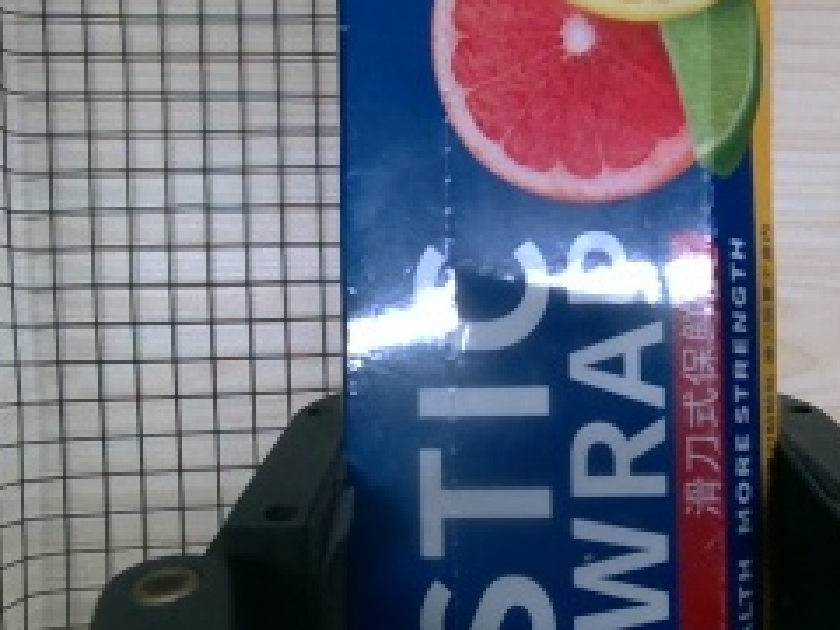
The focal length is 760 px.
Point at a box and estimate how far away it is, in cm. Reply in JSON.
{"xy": [558, 229], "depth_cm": 7.5}
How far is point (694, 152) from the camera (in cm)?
7.6
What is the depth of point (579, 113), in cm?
7.6
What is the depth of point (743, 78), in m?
0.077
